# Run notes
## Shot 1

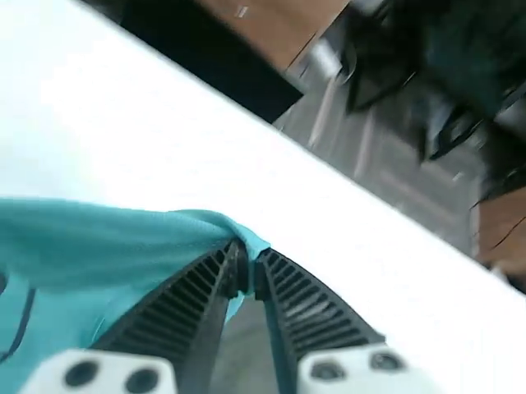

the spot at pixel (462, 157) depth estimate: 2.02 meters
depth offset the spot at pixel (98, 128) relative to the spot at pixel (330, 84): -1.39 meters
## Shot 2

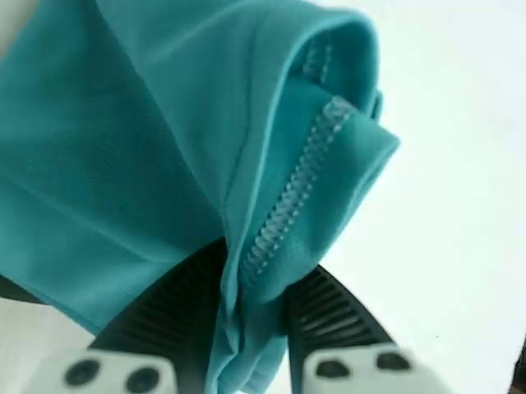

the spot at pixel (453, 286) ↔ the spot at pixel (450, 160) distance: 0.10 meters
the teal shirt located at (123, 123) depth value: 0.17 meters
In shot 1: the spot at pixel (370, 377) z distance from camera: 0.07 meters
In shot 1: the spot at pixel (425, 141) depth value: 1.90 meters
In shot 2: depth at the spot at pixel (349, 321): 0.09 meters
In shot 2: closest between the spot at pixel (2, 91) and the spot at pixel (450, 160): the spot at pixel (2, 91)
